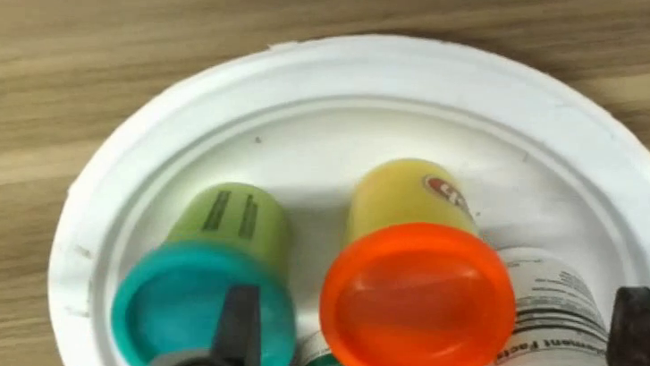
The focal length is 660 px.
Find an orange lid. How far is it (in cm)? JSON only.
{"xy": [416, 301], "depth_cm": 16.7}
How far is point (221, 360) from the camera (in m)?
0.123
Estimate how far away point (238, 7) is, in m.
0.185
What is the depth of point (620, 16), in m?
0.180
